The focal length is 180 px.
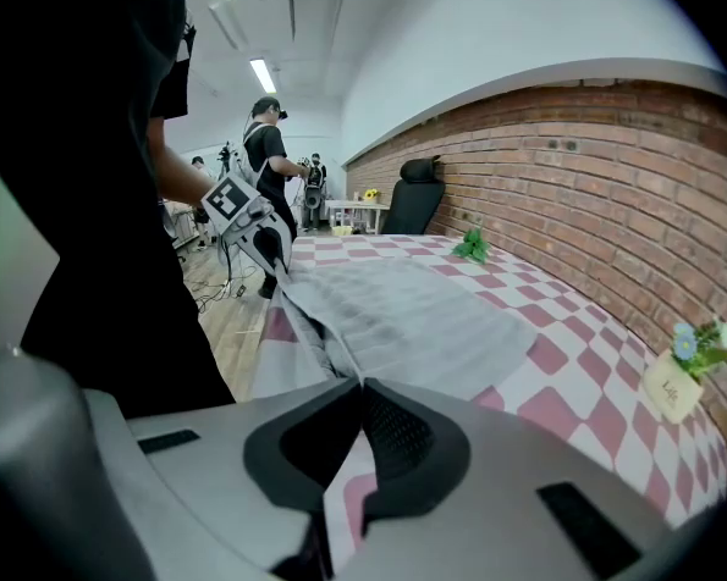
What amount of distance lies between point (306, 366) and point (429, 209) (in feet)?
3.392

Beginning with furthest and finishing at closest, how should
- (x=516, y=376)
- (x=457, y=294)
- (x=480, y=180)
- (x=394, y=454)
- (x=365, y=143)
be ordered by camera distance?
(x=365, y=143) > (x=480, y=180) > (x=457, y=294) > (x=516, y=376) > (x=394, y=454)

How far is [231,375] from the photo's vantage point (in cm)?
89.2

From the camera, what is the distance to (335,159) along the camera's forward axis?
149.20 inches

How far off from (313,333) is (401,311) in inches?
4.93

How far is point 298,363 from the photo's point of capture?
7.46 inches

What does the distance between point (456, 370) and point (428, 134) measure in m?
1.474

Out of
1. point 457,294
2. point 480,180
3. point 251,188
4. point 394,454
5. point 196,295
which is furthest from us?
point 196,295

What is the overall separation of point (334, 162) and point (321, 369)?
4826 millimetres

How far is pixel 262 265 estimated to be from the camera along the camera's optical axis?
32.2 cm

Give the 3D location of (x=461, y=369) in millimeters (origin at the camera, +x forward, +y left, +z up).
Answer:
(185, -110, -89)

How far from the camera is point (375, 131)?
5.088 feet

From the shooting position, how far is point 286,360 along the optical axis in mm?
190

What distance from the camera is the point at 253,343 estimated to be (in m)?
1.127

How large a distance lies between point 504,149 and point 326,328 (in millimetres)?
963

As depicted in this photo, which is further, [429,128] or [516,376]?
[429,128]

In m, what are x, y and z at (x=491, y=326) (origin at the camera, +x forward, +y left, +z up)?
(0.246, -0.196, -0.055)

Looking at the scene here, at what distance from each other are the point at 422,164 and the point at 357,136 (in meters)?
2.038

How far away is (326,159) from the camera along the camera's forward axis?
374.6 centimetres

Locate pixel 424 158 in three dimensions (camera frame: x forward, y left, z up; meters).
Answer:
(1.114, -0.434, 0.949)

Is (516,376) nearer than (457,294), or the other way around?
(516,376)

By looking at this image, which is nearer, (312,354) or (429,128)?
(312,354)

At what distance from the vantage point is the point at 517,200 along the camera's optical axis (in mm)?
557
